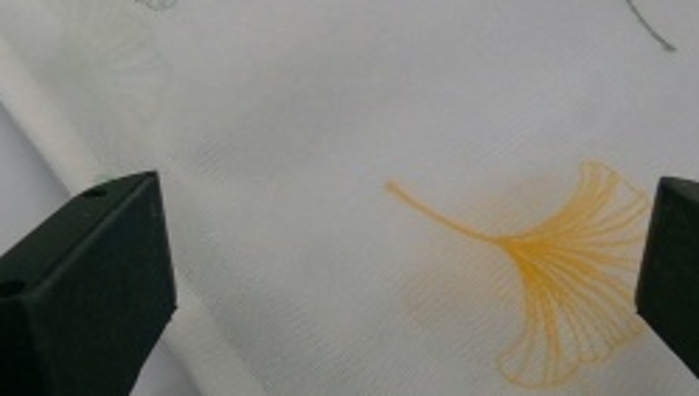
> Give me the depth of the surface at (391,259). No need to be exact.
~135 millimetres
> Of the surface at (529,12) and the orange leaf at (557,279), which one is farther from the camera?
The surface at (529,12)
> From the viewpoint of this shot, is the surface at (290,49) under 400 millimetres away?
Yep
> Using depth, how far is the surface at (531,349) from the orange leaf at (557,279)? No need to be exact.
~17 millimetres
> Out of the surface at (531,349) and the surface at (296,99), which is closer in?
The surface at (531,349)
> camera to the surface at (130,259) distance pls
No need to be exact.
~87 millimetres
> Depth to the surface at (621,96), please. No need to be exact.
~153 millimetres
